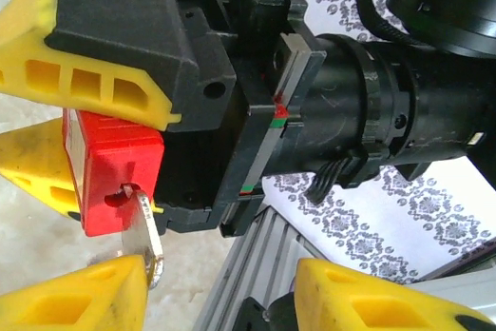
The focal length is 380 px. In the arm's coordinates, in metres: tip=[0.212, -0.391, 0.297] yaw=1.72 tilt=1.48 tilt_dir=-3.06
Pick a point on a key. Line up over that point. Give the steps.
Key: pixel (147, 240)
Spot straight below the gripper: below the image
Gap right in the image ~ -0.018 m
Gap up in the image ~ 0.005 m
Image right, in the arm's axes = (cos(yaw), sin(yaw)) = (cos(1.72), sin(1.72)) = (-0.149, 0.989)
Image up, in the arm's axes = (-sin(yaw), cos(yaw)) = (-0.989, -0.149)
Move = gap right * image right + gap up * image up = -0.018 * (-0.149, 0.989) + 0.005 * (-0.989, -0.149) = (-0.002, -0.019) m
Goal = tip + move = (0.212, -0.391) + (-0.002, -0.019) = (0.210, -0.410) m
Length of the move = sqrt((-0.002)**2 + (-0.019)**2) = 0.019 m
Lined up already (within 0.02 m)? 0.019 < 0.02, so yes
